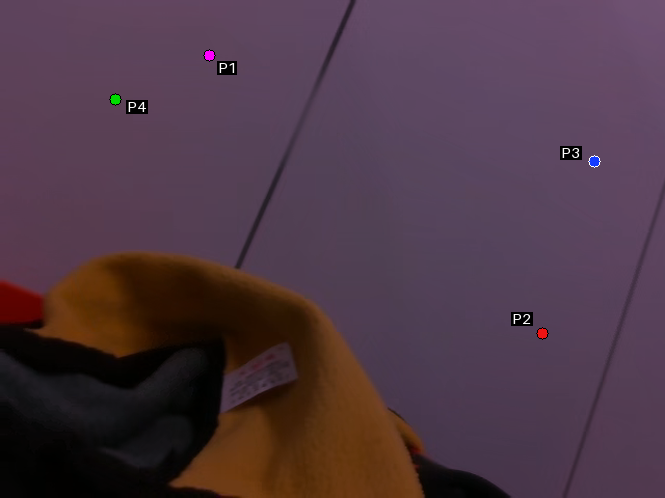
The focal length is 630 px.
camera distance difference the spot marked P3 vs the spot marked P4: 0.180 meters.
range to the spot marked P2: 0.576 meters.
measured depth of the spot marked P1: 0.442 meters.
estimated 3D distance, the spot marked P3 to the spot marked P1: 0.370 meters.
